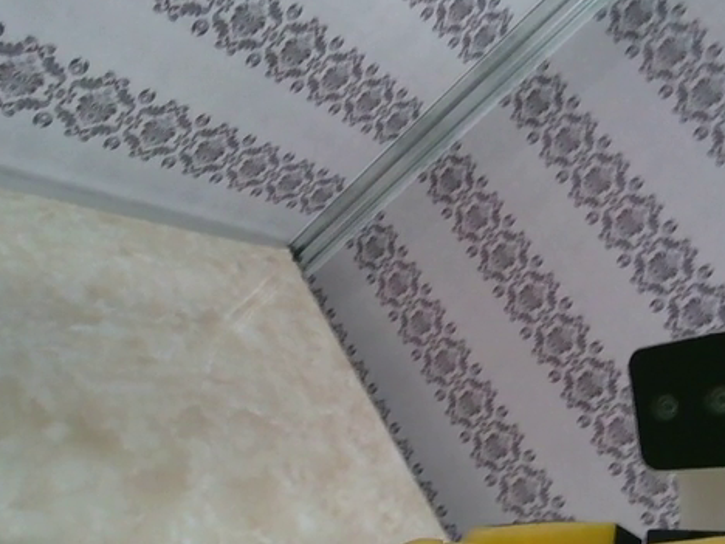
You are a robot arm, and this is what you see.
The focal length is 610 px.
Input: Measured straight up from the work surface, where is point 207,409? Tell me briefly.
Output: Its height is 0.0 cm.
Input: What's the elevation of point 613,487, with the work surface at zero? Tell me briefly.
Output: Its height is 16.4 cm.
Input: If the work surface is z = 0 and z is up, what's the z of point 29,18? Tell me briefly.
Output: It's 11.6 cm up.
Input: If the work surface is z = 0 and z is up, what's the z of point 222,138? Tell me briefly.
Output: It's 8.8 cm up.
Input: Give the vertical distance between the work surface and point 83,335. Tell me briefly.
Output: It's 0.0 cm up.
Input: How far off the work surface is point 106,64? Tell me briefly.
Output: Its height is 10.9 cm.
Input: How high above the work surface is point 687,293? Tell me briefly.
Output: Its height is 34.1 cm.
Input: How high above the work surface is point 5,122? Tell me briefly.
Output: Its height is 2.8 cm.
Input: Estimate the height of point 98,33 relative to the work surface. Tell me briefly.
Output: It's 12.9 cm up.
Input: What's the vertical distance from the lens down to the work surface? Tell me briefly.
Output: The camera is at 34.7 cm.
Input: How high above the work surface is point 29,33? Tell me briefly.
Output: Its height is 10.5 cm.
